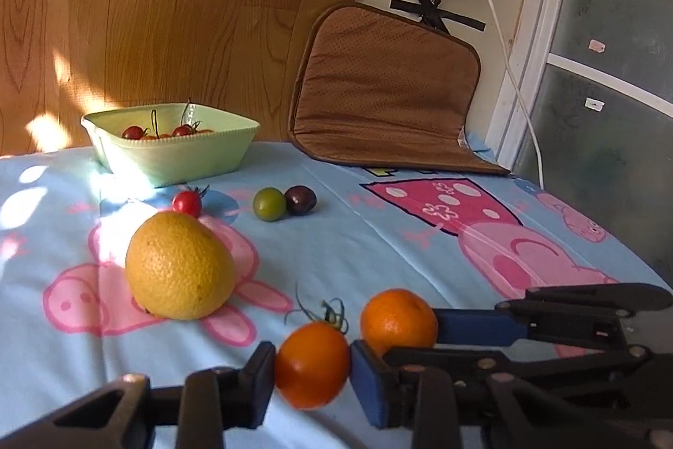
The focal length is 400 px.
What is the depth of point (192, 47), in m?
0.485
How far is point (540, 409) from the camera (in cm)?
8.0
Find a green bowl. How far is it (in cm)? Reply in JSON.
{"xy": [170, 150], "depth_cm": 35.2}
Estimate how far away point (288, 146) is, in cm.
56.7
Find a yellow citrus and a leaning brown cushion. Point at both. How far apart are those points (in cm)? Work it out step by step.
Yellow citrus: pixel (179, 265), depth ≈ 19.9 cm
Leaning brown cushion: pixel (384, 84), depth ≈ 63.0 cm
Offset in the image plane ≈ 34.6 cm
Depth offset = 63.0 - 19.9 = 43.1 cm
Straight-line distance = √(offset in the image plane² + depth offset²) = √(34.6² + 43.1²) = 55.3 cm
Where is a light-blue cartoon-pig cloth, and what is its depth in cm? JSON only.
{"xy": [11, 318], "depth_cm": 19.3}
